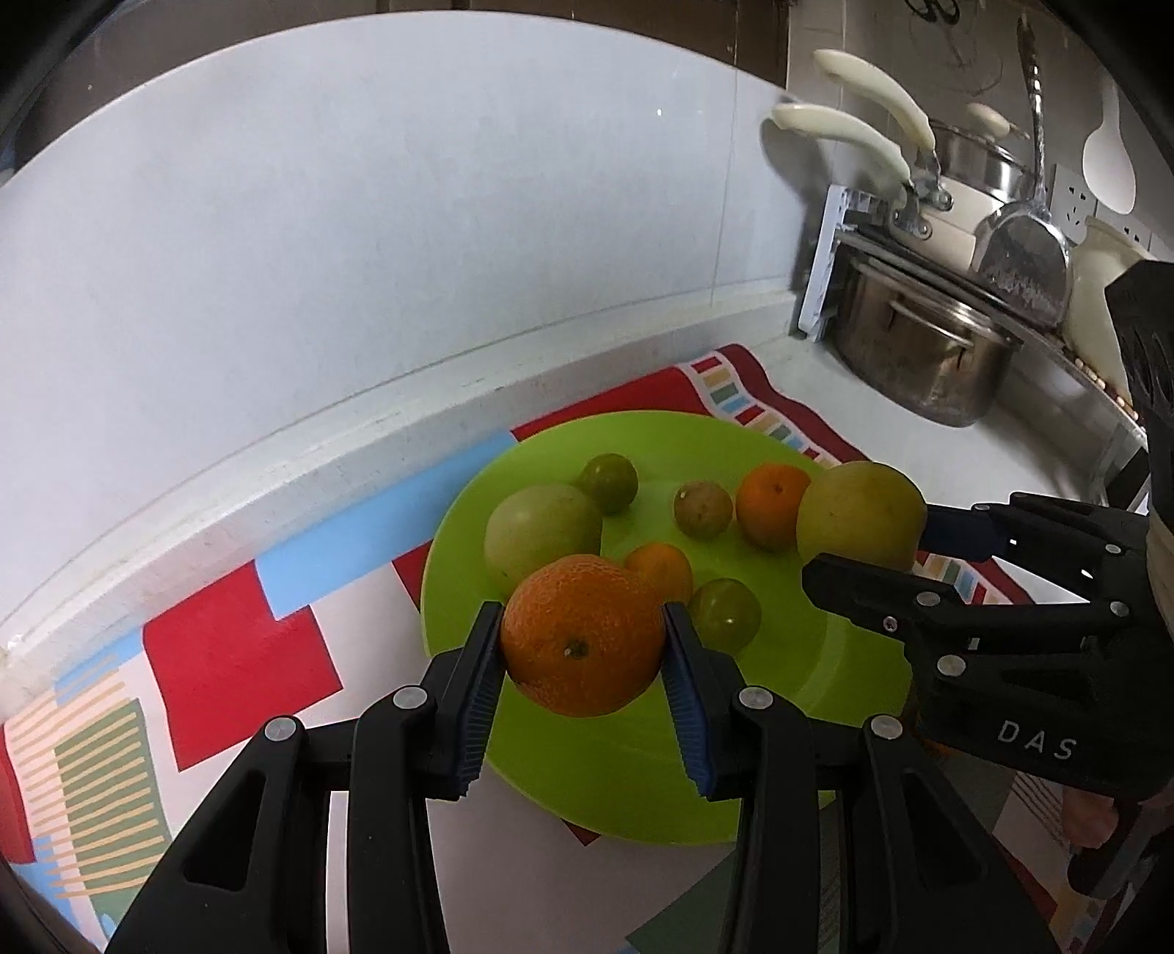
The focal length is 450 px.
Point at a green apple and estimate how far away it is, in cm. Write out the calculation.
Location: (539, 531)
Endpoints: (483, 559), (595, 505)
Size in the image = sqrt((595 - 483)^2 + (559 - 505)^2) = 124 px
True size ≈ 4.7 cm
Depth = focal length * true size / size in the image = 450 * 4.7 / 124 = 17.1 cm
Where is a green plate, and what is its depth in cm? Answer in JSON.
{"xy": [807, 660], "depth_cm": 16.5}
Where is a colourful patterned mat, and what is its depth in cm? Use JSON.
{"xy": [235, 652], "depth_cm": 15.6}
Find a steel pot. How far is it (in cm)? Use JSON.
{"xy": [924, 352], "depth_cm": 28.3}
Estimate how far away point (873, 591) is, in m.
0.109
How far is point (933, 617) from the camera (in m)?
0.083
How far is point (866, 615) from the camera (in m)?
0.109
